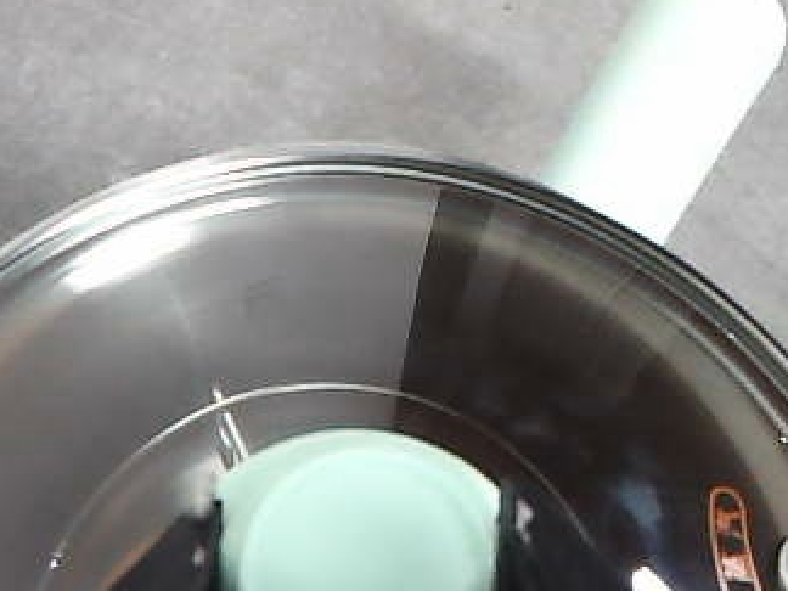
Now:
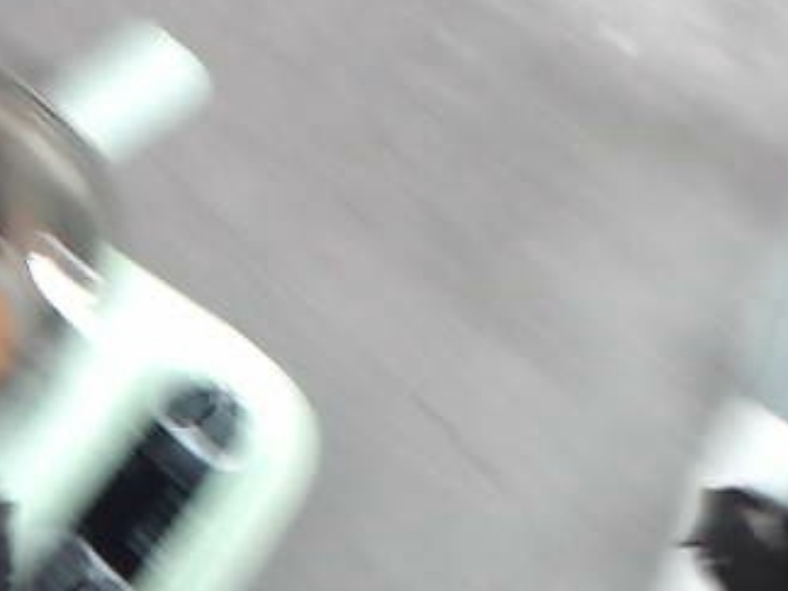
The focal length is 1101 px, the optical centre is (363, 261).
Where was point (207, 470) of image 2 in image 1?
out of view
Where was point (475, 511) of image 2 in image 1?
out of view
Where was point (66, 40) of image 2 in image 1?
[492, 9]
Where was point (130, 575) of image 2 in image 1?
out of view
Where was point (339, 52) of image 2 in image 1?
out of view
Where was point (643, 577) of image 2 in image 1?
out of view
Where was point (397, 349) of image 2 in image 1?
out of view
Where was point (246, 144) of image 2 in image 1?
out of view
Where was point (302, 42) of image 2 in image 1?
out of view
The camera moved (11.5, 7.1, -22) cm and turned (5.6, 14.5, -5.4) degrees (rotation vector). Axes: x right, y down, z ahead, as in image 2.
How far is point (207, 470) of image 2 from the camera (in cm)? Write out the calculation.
Match in image 1: out of view, so can't triangulate
Depth by eye ~ 44.1 cm
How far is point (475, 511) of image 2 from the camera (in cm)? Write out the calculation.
Match in image 1: out of view, so can't triangulate
Depth by eye ~ 54.1 cm
